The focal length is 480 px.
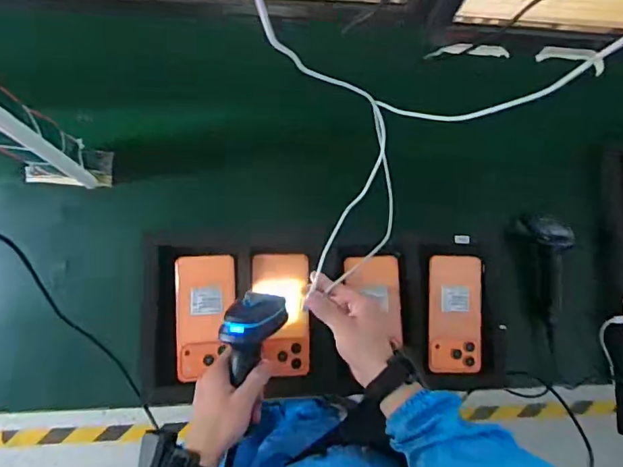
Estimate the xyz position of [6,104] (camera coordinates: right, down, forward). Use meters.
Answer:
(-0.338, -0.144, 0.564)

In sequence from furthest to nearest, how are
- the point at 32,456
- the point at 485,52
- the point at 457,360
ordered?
the point at 32,456
the point at 457,360
the point at 485,52

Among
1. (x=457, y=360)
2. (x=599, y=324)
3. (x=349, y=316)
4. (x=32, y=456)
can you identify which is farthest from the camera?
(x=32, y=456)

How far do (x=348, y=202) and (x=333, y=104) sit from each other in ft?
0.426

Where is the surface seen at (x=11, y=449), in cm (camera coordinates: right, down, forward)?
(-83.2, 60.1, 141.2)

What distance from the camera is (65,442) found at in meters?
1.456

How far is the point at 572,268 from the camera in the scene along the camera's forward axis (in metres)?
0.747

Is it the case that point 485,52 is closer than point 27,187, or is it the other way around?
point 485,52

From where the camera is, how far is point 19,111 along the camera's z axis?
1.909 ft

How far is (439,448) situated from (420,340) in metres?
0.209

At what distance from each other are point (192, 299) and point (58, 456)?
1127mm

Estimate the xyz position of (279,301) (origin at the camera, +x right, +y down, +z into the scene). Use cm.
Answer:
(-3.7, 7.9, 56.3)

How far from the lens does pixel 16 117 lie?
0.576 metres

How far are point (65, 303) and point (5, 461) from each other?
0.971 meters

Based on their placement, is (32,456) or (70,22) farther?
(32,456)

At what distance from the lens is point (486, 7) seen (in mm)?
324

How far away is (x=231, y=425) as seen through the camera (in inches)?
19.52

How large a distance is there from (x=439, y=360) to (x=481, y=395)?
0.830m

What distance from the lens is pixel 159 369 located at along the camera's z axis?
2.083 feet

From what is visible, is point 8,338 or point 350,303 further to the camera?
point 8,338

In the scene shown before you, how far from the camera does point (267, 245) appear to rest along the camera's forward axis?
0.669m

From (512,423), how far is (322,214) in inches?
40.89

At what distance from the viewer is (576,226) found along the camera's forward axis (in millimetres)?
751
